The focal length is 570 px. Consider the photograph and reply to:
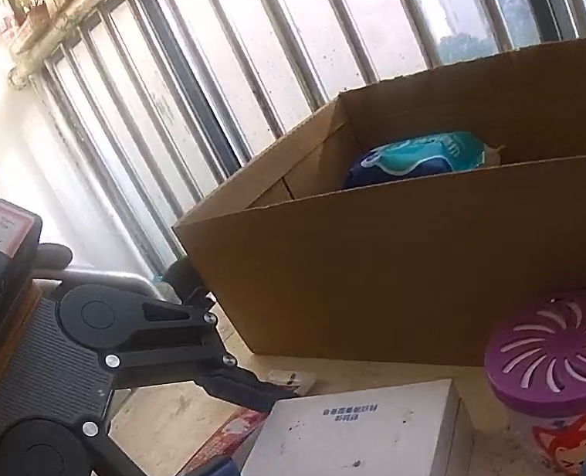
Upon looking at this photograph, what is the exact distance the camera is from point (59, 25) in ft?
4.038

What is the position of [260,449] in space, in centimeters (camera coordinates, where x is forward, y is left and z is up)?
(22.3, 1.5, -8.5)

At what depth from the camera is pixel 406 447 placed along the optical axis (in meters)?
0.186

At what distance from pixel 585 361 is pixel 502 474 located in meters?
0.062

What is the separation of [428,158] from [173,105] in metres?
0.930

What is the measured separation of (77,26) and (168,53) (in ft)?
1.036

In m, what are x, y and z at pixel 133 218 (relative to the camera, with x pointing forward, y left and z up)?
(1.587, 0.452, 0.064)

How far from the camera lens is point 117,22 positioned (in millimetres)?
1173

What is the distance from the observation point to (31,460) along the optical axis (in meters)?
0.181

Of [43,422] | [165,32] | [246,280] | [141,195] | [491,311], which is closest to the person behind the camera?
[43,422]

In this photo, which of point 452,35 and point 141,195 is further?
point 141,195

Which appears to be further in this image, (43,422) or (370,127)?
(370,127)

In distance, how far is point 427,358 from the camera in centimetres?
28.4

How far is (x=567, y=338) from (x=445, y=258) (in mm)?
67

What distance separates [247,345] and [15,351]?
0.654ft

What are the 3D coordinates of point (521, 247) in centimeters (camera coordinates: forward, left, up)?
(21.0, -8.8, -0.2)

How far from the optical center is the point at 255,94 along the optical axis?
101.8cm

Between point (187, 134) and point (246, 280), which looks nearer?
point (246, 280)

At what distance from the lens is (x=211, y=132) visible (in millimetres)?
1174

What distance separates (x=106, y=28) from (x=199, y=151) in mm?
370

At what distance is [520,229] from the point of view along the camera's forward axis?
20.5 cm

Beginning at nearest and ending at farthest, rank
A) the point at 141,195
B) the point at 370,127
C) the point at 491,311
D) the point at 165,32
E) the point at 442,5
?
the point at 491,311 → the point at 370,127 → the point at 442,5 → the point at 165,32 → the point at 141,195

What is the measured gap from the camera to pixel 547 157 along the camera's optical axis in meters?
0.384
